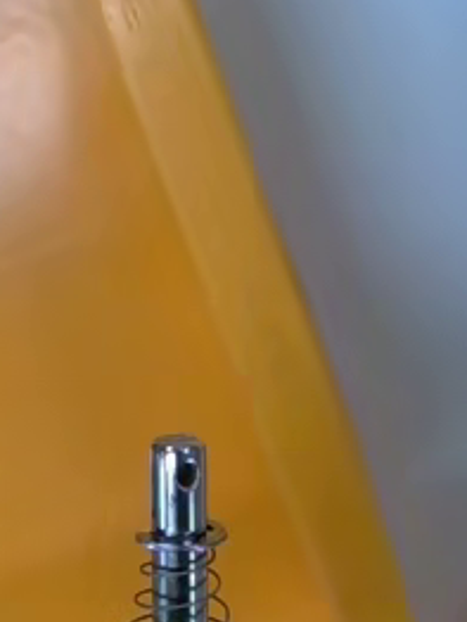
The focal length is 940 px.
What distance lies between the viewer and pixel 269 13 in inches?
8.89

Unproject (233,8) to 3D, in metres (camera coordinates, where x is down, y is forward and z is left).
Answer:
(-0.074, 0.226, 0.000)

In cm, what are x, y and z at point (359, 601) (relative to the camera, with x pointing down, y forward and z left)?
(5.8, 18.9, -2.5)

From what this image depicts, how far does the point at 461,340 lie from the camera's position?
0.803 feet

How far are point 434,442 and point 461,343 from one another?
2.8 centimetres

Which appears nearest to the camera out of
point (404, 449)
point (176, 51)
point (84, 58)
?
point (176, 51)

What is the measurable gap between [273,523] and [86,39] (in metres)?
0.138

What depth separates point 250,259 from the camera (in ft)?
0.564

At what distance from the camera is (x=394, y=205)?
0.777 ft

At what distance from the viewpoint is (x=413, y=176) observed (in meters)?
0.235

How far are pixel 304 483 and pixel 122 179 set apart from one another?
0.312ft

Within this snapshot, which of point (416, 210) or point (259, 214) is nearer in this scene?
point (259, 214)

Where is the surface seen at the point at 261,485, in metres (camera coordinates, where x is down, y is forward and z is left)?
(0.047, 0.256, -0.008)

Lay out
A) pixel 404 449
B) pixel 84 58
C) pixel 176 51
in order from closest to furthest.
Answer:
pixel 176 51 → pixel 84 58 → pixel 404 449

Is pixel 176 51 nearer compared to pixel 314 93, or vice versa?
pixel 176 51

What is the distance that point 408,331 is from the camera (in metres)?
0.245

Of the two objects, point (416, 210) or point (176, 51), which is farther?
point (416, 210)

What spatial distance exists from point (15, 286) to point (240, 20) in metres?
0.089

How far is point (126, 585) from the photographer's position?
265 millimetres

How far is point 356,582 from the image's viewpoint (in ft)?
0.617

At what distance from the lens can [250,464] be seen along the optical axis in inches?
10.03

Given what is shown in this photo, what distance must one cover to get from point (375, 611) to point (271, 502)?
0.070 m

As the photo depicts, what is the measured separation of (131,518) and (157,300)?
6.3 cm
